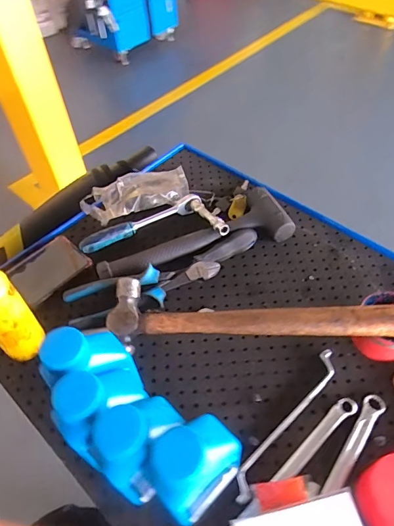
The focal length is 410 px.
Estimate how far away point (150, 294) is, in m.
0.504
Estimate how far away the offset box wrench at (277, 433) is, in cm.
42.3
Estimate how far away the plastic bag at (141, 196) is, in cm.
63.4
